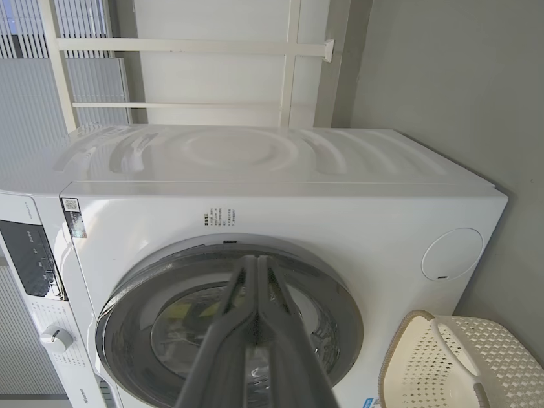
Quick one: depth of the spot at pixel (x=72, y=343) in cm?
51.0 centimetres
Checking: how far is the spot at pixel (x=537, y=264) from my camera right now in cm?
47.6 centimetres
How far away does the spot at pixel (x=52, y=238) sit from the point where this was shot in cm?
42.1 centimetres
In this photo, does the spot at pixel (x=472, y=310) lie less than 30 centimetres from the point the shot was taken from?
No
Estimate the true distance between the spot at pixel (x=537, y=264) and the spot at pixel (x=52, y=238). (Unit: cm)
70.1 centimetres
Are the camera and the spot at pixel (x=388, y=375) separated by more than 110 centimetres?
No
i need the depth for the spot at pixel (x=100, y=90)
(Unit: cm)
108.7 centimetres
